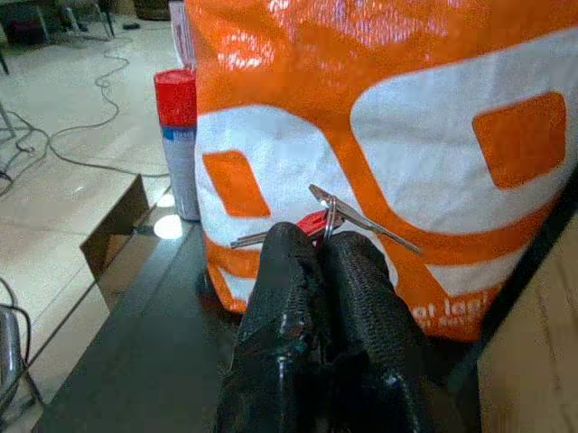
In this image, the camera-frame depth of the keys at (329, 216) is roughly 102 millimeters.
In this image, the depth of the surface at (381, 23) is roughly 203 millimeters.
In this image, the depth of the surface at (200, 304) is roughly 390 millimeters.
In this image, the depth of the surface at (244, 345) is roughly 62 millimeters.
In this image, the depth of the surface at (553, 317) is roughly 241 millimeters.
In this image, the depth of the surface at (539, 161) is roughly 226 millimeters.
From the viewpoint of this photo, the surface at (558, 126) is 216 millimeters away.
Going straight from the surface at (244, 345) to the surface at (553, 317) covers 259 millimeters.
